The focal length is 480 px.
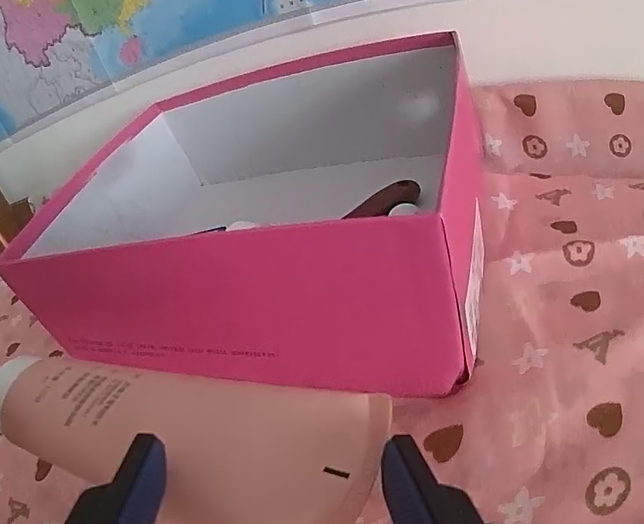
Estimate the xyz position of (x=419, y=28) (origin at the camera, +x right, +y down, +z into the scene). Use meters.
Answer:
(0.085, -0.198, 0.363)

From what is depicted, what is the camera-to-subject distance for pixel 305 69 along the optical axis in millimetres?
375

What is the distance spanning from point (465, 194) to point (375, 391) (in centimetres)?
10.5

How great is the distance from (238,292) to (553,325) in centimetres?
16.1

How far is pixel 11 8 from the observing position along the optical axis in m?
0.426

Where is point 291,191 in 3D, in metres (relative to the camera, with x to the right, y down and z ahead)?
(-0.026, -0.063, 0.419)

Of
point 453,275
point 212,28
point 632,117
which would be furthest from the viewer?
point 212,28

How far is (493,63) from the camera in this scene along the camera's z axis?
14.24 inches

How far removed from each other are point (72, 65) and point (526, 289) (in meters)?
0.515

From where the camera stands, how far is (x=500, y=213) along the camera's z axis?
0.319m

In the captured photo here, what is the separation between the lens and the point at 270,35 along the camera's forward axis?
0.402 metres

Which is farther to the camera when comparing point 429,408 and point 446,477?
point 429,408

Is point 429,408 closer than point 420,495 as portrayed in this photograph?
No

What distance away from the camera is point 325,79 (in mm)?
376

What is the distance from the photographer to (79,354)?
0.315 meters

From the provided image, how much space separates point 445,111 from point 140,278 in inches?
10.60

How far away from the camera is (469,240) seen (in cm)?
21.1

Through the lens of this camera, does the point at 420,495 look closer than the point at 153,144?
Yes

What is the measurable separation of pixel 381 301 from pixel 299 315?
0.040 metres

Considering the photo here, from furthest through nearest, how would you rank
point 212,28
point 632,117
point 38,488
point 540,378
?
point 212,28, point 632,117, point 38,488, point 540,378

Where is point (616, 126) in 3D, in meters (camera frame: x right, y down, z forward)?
(0.243, -0.118, 0.327)

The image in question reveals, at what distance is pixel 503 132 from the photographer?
365mm

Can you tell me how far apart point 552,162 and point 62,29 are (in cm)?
51.8
